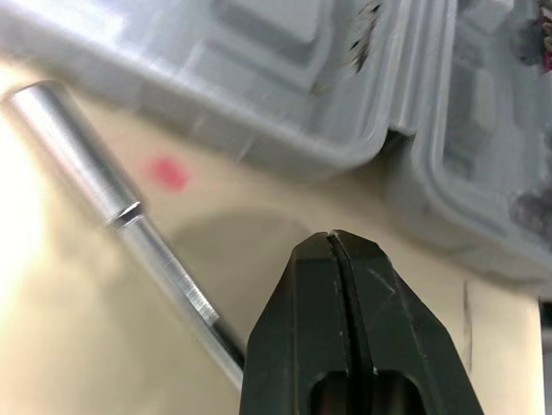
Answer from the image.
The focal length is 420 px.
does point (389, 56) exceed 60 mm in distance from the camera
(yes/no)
Yes
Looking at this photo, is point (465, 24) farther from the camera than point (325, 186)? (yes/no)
Yes
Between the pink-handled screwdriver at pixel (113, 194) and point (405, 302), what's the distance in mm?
60
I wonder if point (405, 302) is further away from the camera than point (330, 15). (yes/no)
No
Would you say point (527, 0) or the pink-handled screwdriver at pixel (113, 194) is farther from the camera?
point (527, 0)
